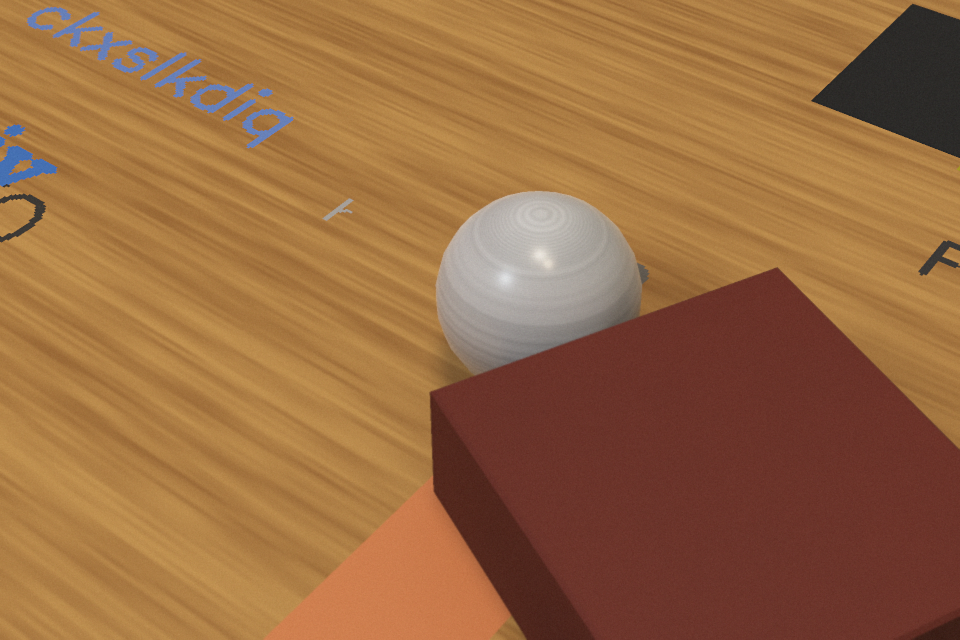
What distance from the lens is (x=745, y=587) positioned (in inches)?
8.87

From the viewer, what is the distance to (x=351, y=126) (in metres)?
0.362

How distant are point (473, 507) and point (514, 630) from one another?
0.072 ft

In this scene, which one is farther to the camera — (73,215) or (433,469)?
(73,215)

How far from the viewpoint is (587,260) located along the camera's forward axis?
0.885 feet

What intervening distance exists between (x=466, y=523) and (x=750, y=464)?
0.052 meters

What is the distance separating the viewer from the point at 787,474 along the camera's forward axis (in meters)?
0.242

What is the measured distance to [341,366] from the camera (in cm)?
30.1

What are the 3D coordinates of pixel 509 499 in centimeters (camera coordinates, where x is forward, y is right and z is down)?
(23.8, 0.5, 2.9)

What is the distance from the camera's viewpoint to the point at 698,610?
0.729 feet

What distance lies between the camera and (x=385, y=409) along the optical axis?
29.2 centimetres

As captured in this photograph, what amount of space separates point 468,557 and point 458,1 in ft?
0.626

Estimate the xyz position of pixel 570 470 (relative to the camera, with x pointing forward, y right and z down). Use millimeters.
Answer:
(243, 15, 25)

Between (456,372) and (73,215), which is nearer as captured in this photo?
(456,372)

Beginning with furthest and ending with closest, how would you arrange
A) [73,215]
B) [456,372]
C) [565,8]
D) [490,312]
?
[565,8] > [73,215] > [456,372] > [490,312]

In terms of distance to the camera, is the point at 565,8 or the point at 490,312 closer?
the point at 490,312

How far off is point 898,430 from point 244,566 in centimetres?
11.6

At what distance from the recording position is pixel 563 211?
274mm

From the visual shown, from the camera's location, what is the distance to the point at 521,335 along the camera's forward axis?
269 mm

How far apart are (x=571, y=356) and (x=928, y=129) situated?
145mm

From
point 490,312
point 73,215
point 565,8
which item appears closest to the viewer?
point 490,312

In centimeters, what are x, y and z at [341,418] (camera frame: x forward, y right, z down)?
(29.0, -2.7, 1.9)

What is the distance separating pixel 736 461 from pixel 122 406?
0.404ft
